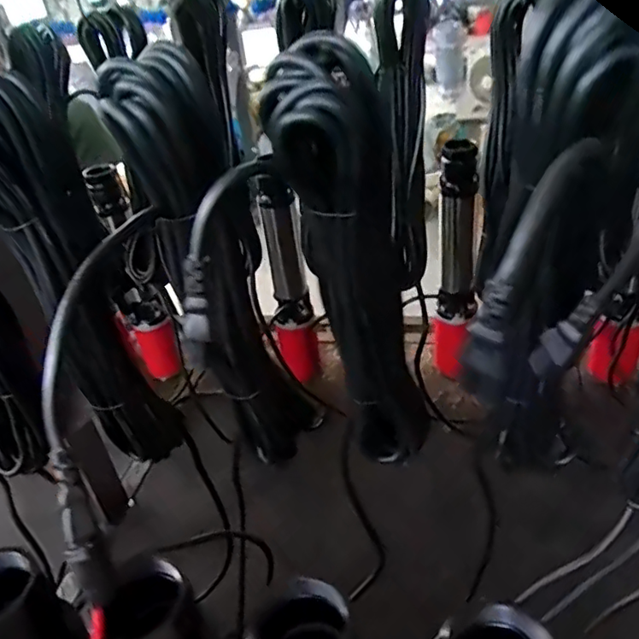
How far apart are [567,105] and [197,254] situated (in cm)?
19.7

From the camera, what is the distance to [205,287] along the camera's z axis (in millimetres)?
313

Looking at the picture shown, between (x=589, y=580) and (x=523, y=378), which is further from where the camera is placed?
(x=589, y=580)

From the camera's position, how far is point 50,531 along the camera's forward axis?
805 millimetres

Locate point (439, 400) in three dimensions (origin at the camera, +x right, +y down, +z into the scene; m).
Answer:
(0.222, 0.149, 1.063)

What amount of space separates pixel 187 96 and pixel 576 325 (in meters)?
0.263

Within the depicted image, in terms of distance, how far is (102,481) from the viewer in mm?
879

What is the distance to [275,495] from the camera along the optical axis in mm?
973

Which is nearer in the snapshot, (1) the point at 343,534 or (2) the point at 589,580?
(2) the point at 589,580

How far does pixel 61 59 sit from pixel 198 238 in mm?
570

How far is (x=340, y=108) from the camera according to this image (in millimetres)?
300

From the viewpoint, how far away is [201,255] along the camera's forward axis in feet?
1.007

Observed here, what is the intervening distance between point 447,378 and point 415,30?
66.1cm

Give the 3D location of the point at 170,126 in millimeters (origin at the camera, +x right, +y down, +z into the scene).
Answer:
(-86, -111, 331)

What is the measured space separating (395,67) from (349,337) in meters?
0.344

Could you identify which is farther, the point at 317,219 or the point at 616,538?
the point at 616,538

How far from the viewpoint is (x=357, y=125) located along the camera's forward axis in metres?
0.314

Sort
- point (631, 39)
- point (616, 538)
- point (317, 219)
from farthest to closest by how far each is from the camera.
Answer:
point (616, 538) → point (317, 219) → point (631, 39)

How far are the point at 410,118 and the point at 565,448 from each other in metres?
0.398

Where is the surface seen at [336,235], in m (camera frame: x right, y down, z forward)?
(0.011, -0.054, 0.366)

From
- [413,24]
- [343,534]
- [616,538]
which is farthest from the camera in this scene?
[343,534]

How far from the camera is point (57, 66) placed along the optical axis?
0.702 metres

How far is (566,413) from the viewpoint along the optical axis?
0.427 m
